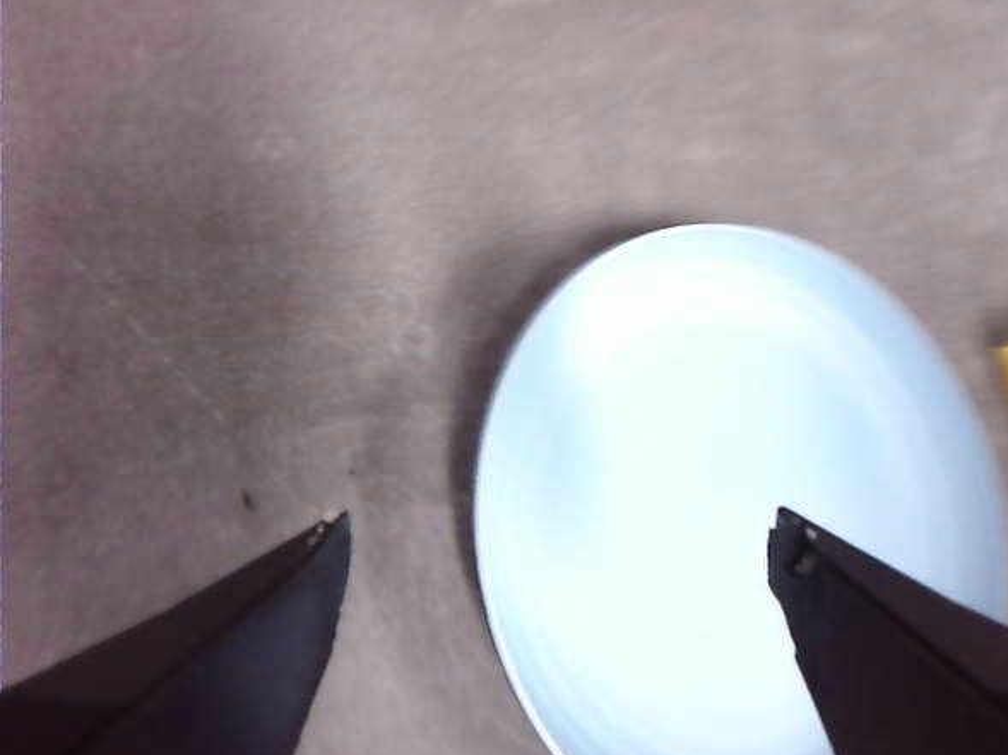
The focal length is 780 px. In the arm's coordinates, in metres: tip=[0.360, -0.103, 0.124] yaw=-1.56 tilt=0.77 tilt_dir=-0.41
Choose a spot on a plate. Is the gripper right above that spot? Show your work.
Plate: pixel (736, 483)
Going straight down, the gripper lands at: (425, 583)
Gap right in the image ≈ 0.105 m
Gap up in the image ≈ 0.036 m
Image right, in the arm's axes = (cos(yaw), sin(yaw)) = (cos(-1.56), sin(-1.56)) = (0.011, -1.000)
Image up, in the arm's axes = (-sin(yaw), cos(yaw)) = (1.000, 0.011)
Move = gap right × image right + gap up × image up = 0.105 × (0.011, -1.000) + 0.036 × (1.000, 0.011) = (0.037, -0.105) m
Goal = tip + move = (0.360, -0.103) + (0.037, -0.105) = (0.397, -0.208) m
Distance to move = √(0.037² + (-0.105)²) = 0.111 m
Lined up (within 0.02 m)? 0.111 ≥ 0.02, so no
